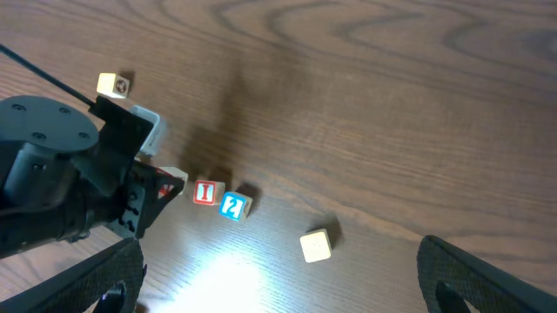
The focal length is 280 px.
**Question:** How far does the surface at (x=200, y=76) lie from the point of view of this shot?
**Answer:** 43.0 cm

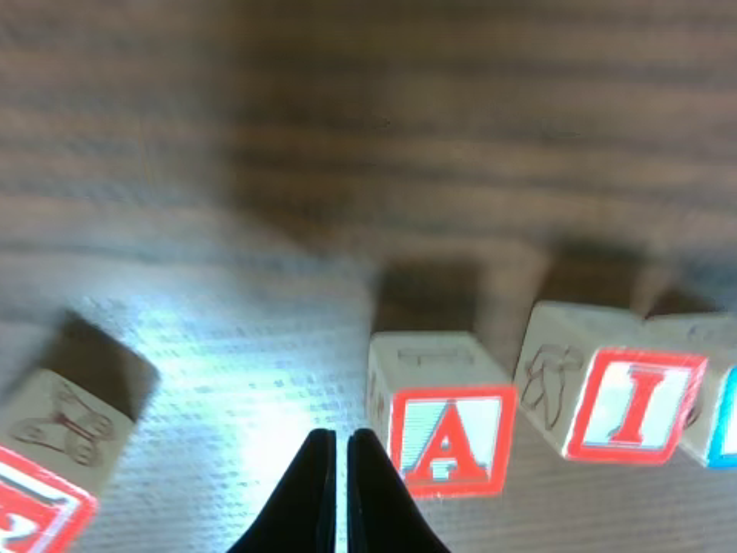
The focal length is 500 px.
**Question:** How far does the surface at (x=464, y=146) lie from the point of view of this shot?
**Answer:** 12.7 cm

